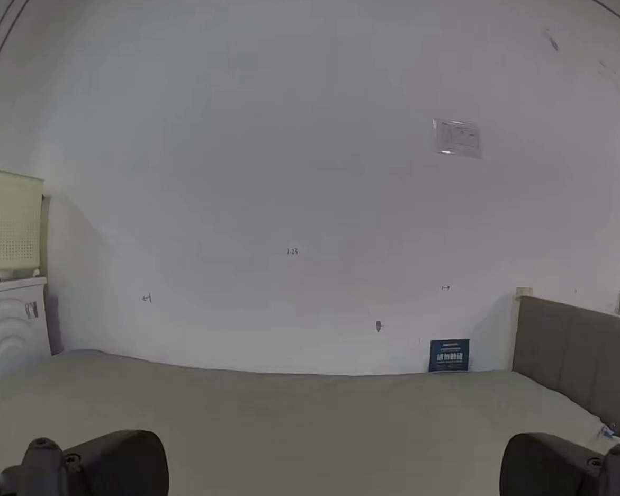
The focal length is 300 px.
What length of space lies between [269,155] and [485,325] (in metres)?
1.129

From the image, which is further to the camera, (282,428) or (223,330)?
(223,330)

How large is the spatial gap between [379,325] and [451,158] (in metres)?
0.748

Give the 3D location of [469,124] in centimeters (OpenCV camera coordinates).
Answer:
(67.4, -55.9, 112.6)

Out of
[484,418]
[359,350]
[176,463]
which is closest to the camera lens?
[176,463]

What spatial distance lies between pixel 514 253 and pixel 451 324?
1.381 feet

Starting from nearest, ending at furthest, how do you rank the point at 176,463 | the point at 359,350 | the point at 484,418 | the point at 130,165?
the point at 176,463 → the point at 484,418 → the point at 359,350 → the point at 130,165

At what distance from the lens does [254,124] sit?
1180 millimetres

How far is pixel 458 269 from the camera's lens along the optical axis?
110.3 centimetres

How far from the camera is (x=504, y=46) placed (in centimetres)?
112.6

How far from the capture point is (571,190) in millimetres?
1079

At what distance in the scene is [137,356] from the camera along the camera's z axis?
3.815 ft

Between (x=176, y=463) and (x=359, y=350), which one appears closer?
(x=176, y=463)

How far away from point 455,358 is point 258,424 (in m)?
0.841

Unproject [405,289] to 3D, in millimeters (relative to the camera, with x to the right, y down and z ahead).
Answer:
(367, 155, 1112)

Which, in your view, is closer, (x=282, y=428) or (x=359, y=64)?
(x=282, y=428)

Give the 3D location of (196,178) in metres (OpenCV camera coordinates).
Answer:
(-0.469, -0.294, 1.185)

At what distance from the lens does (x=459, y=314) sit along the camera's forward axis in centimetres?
109.3

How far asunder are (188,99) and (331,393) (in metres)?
1.336

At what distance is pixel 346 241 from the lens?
3.724 feet

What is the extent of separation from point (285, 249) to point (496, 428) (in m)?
0.925

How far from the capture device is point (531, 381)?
2.599 ft

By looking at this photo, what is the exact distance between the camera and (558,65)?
110.3cm
